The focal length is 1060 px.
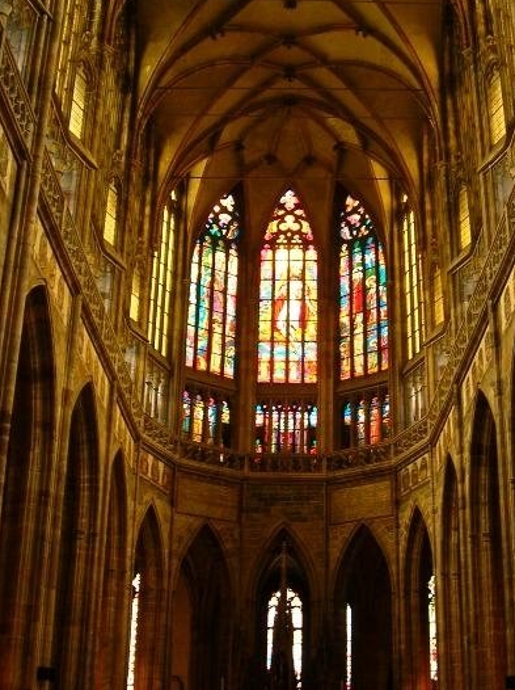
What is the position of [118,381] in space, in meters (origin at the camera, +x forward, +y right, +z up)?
(28.51, -3.72, -0.97)

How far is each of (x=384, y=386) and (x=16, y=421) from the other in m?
17.9

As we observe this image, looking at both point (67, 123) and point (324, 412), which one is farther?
point (324, 412)

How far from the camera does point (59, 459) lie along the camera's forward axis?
2194 cm

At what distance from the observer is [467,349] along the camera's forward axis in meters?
26.0

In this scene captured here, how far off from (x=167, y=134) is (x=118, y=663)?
17.3m

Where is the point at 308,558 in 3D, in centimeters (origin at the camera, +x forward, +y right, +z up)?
(3546, 172, -716)

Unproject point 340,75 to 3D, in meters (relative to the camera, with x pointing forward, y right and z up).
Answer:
(35.27, 2.75, 8.96)

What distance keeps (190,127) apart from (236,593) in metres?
15.7

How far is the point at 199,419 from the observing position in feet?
122

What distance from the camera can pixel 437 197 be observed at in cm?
3219

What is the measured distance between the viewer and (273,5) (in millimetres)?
32960

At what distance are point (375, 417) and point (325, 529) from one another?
13.9ft

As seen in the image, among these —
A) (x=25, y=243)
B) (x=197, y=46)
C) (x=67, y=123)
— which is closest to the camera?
(x=25, y=243)

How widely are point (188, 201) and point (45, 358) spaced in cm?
1807

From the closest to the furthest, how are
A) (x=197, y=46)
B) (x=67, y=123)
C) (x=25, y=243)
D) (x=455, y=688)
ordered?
(x=25, y=243)
(x=67, y=123)
(x=455, y=688)
(x=197, y=46)

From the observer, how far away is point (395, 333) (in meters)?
36.4

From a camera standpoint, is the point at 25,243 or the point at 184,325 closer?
the point at 25,243

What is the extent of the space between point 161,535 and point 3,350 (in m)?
17.4

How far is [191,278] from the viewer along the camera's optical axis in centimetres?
3888

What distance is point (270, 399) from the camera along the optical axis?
38.3m

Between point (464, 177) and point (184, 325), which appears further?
point (184, 325)

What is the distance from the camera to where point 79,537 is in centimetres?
2579
